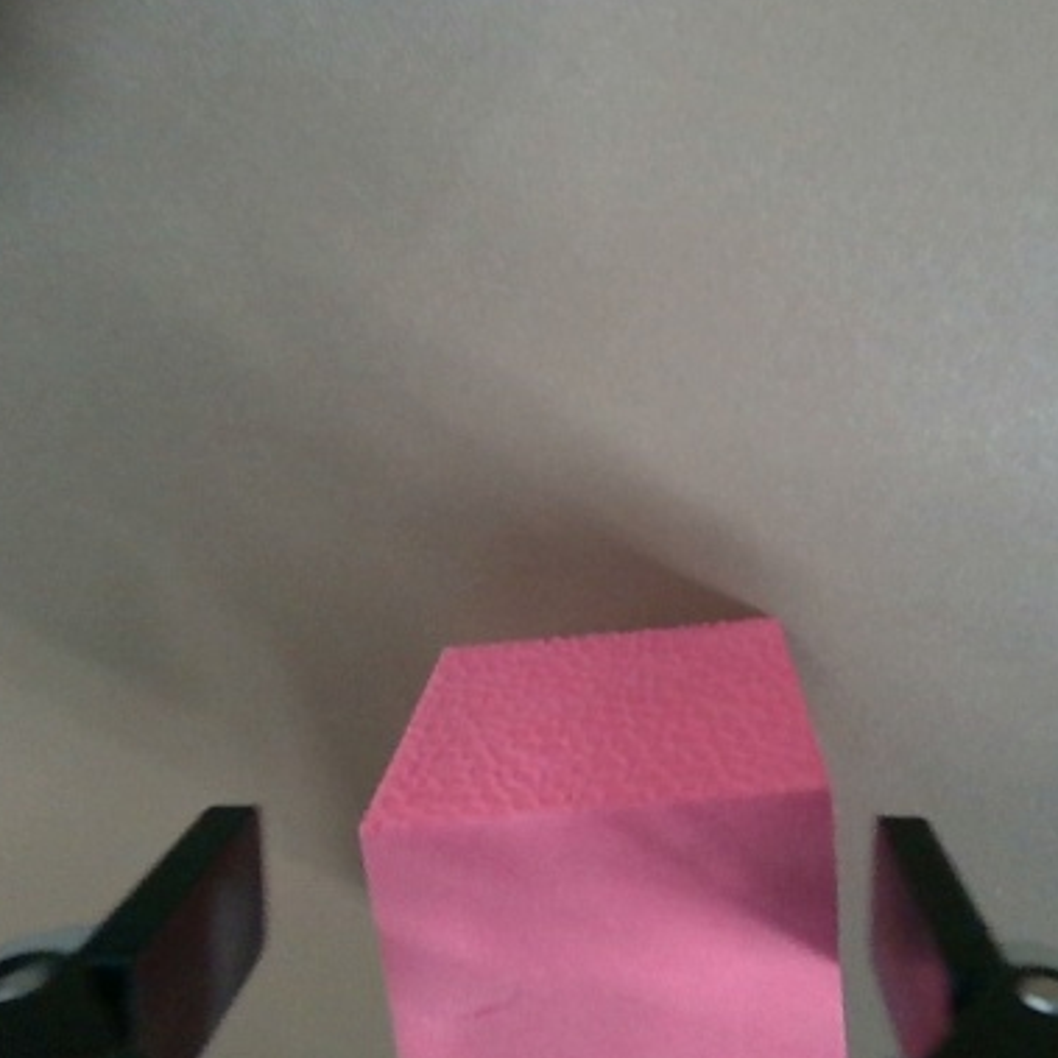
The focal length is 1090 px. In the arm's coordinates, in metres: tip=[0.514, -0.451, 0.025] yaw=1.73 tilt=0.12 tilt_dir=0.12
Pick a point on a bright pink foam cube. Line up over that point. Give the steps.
Bright pink foam cube: at (601, 822)
Where the gripper would land: (568, 873)
Error right in the picture ≈ 0.007 m
Error up in the picture ≈ 0.025 m
Picture right, in the arm's axes = (cos(yaw), sin(yaw)) = (cos(1.73), sin(1.73)) = (-0.159, 0.987)
Picture up, in the arm's axes = (-sin(yaw), cos(yaw)) = (-0.987, -0.159)
Move = error right × picture right + error up × picture up = 0.007 × (-0.159, 0.987) + 0.025 × (-0.987, -0.159) = (-0.026, 0.003) m
New position = tip + move = (0.514, -0.451) + (-0.026, 0.003) = (0.488, -0.448) m
Length of the move = √((-0.026)² + 0.003²) = 0.026 m
Lined up before the move (within 0.02 m)? 0.026 ≥ 0.02, so no
